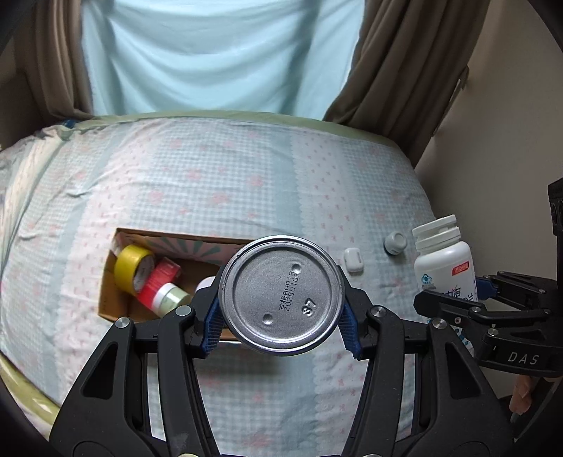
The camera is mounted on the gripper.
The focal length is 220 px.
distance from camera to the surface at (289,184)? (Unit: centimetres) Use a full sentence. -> In camera coordinates, the surface at (289,184) has a depth of 57.9 centimetres.
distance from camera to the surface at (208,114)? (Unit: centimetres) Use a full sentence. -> In camera coordinates, the surface at (208,114) has a depth of 70.5 centimetres.
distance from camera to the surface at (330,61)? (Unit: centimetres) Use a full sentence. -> In camera coordinates, the surface at (330,61) has a depth of 75.9 centimetres.
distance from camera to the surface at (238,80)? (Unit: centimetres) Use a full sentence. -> In camera coordinates, the surface at (238,80) has a depth of 82.6 centimetres.
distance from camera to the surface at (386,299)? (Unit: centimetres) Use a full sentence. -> In camera coordinates, the surface at (386,299) has a depth of 44.0 centimetres.
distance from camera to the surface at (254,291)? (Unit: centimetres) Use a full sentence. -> In camera coordinates, the surface at (254,291) has a depth of 8.5 centimetres.
